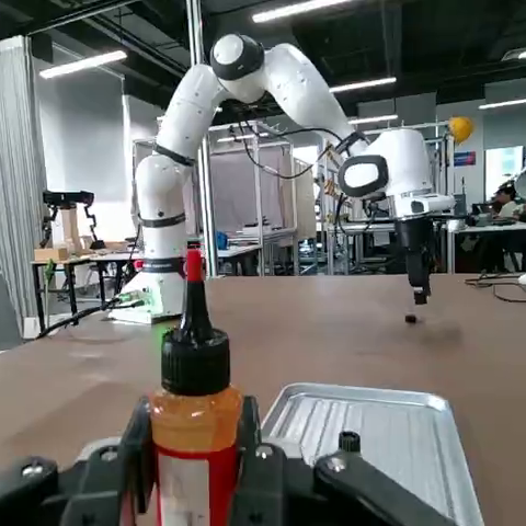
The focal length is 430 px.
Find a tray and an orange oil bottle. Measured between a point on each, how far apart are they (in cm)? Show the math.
Tray: at (399, 437), depth ≈ 44.4 cm
Orange oil bottle: at (191, 408), depth ≈ 12.5 cm
Difference across the image ≈ 24.0 cm
Depth difference = 44.4 - 12.5 = 31.9 cm
Total distance = √(difference across the image² + depth difference²) = √(24.0² + 31.9²) = 39.9 cm
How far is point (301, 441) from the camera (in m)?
0.451
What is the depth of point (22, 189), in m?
3.647
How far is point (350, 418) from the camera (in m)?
0.493
